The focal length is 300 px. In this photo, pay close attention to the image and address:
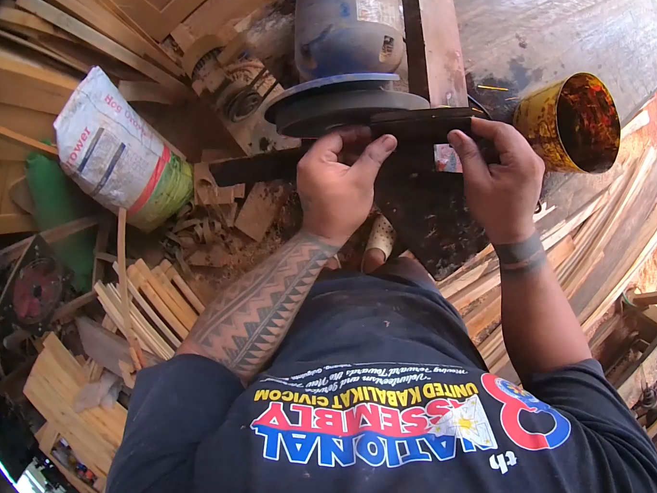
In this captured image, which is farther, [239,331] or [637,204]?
[637,204]

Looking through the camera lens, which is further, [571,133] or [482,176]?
[571,133]

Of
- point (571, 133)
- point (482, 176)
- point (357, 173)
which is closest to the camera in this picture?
point (482, 176)

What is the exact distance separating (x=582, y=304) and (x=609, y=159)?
1171mm

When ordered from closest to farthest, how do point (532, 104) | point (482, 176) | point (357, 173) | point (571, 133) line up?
point (482, 176) → point (357, 173) → point (532, 104) → point (571, 133)

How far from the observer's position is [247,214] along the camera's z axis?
124.6cm

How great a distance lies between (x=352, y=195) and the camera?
294 millimetres

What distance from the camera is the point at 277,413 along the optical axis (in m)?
0.200

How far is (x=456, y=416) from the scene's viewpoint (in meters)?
0.188

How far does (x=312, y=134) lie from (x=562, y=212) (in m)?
1.274

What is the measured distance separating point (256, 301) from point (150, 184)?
920 mm

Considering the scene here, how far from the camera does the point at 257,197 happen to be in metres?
1.228

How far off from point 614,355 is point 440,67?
2212 millimetres

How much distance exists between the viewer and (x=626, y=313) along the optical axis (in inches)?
43.87

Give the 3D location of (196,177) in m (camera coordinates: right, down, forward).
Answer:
(-0.571, -0.280, 1.154)

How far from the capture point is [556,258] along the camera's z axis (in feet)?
3.664

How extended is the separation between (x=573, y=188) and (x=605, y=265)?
0.414 m

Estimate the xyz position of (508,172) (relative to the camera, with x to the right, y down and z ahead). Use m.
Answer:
(0.161, -0.069, 0.228)

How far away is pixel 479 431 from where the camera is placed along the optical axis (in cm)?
17.3

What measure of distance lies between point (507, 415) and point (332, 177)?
0.267 metres

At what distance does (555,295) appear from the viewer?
26.7 cm

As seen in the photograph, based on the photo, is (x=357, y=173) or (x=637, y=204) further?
(x=637, y=204)

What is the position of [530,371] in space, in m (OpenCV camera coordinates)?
(0.245, 0.164, 0.287)
